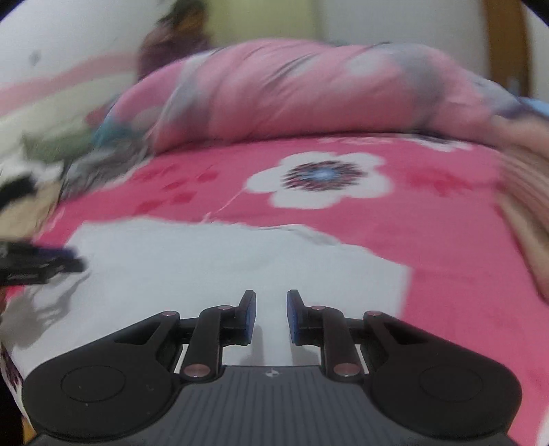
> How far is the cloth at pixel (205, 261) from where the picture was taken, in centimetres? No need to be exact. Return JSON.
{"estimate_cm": 25}
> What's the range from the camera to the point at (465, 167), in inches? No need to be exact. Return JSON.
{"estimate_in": 16}
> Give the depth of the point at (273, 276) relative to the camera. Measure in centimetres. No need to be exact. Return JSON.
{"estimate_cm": 22}
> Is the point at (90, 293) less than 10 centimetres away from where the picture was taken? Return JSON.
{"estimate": false}
